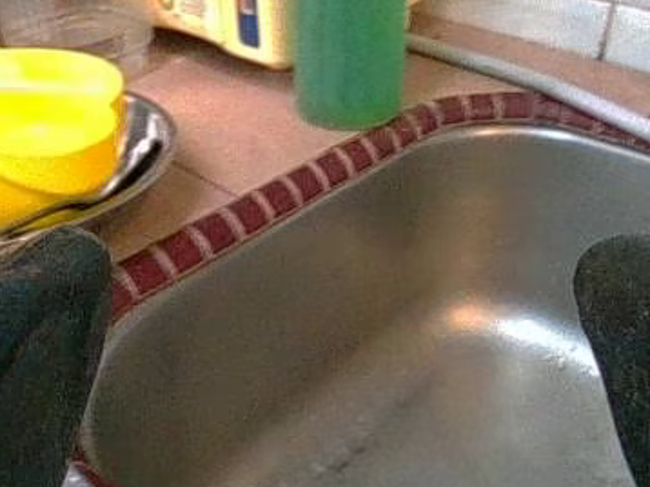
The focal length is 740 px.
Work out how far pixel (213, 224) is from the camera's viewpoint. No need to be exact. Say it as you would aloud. Thirty-three centimetres
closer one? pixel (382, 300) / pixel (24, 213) Pixel (24, 213)
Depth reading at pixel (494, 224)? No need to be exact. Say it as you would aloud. Forty-four centimetres
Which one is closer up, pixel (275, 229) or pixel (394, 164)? Pixel (275, 229)
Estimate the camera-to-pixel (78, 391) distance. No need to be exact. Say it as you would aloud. Eight centimetres
